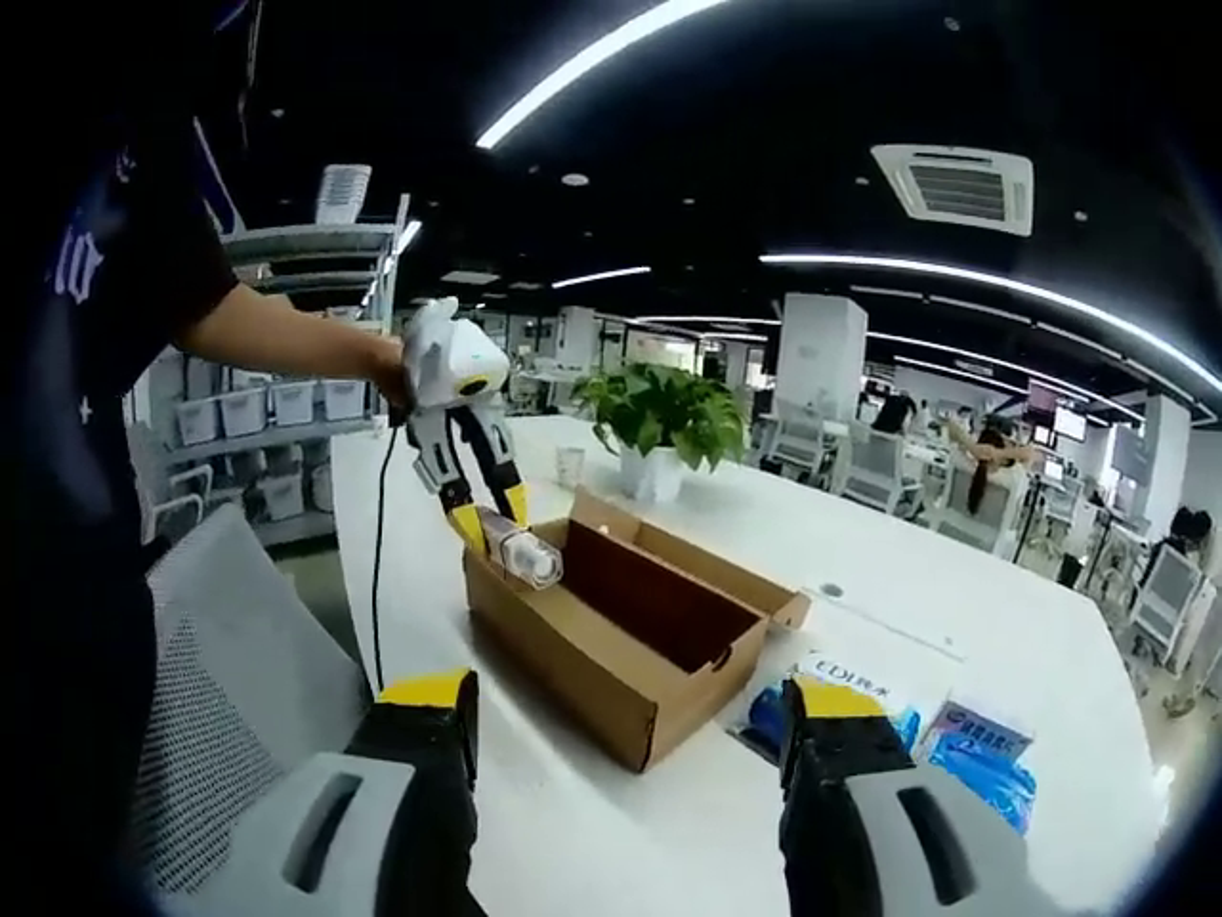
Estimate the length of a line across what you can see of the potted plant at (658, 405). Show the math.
Actual span ≈ 24.3 cm
Edge pixels: (635, 363), (693, 469)
Span in pixels = √((693 - 635)² + (469 - 363)²) = 121 px
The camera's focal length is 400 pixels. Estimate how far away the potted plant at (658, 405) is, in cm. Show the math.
Distance from the camera = focal length · actual span / span in pixels = 400 · 24.3 / 121 = 80.3 cm
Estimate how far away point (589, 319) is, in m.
5.54
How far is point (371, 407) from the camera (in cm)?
202.5
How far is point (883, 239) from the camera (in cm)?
278.6
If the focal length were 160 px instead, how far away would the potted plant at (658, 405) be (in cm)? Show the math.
Distance from the camera = focal length · actual span / span in pixels = 160 · 24.3 / 121 = 32.1 cm
